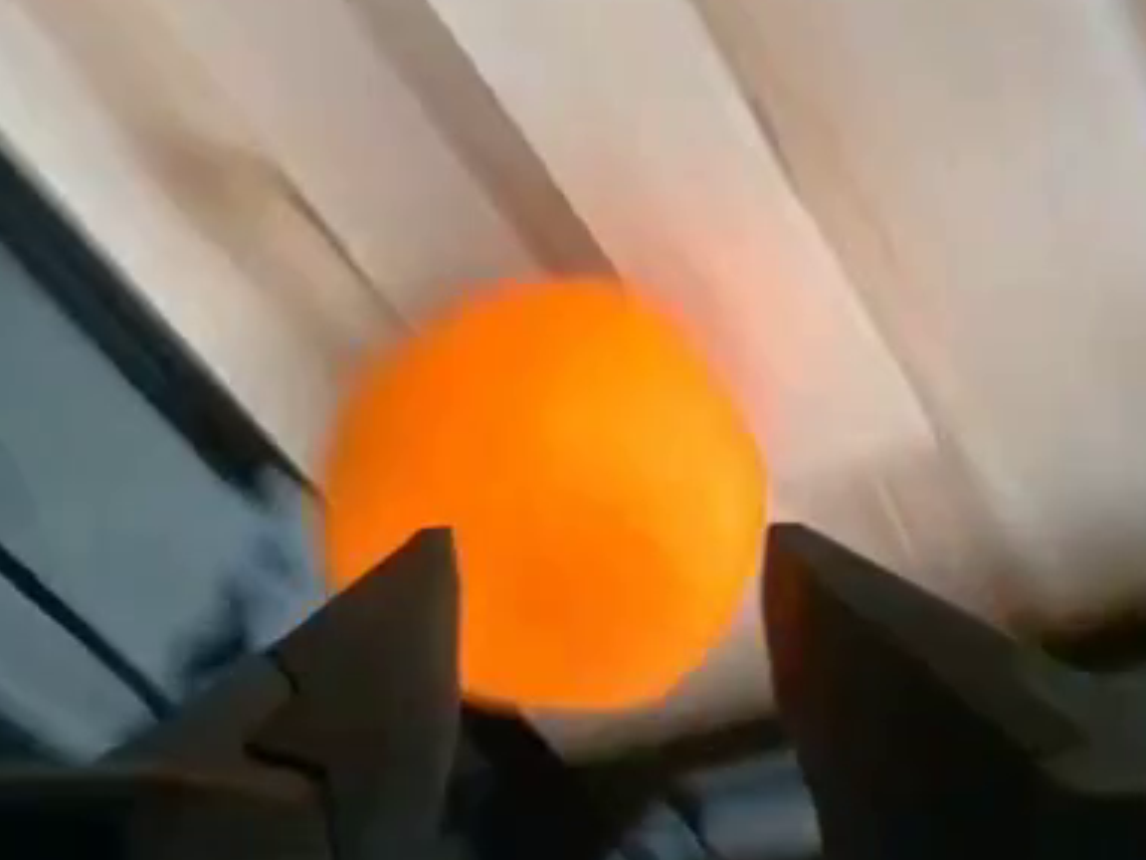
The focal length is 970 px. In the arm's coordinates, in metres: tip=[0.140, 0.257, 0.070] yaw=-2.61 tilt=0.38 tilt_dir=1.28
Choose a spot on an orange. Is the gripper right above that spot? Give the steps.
Orange: at (538, 431)
Where the gripper would land: (722, 253)
Offset right in the picture ≈ -0.021 m
Offset up in the picture ≈ -0.014 m
Picture right, in the arm's axes = (cos(yaw), sin(yaw)) = (cos(-2.61), sin(-2.61)) = (-0.862, -0.507)
Picture up, in the arm's axes = (-sin(yaw), cos(yaw)) = (0.507, -0.862)
Move = offset right * picture right + offset up * picture up = -0.021 * (-0.862, -0.507) + (-0.014) * (0.507, -0.862) = (0.011, 0.023) m
Goal = tip + move = (0.140, 0.257) + (0.011, 0.023) = (0.151, 0.280) m
Distance to move = sqrt(0.011^2 + 0.023^2) = 0.025 m
Lined up (within 0.02 m)? 0.025 >= 0.02, so no
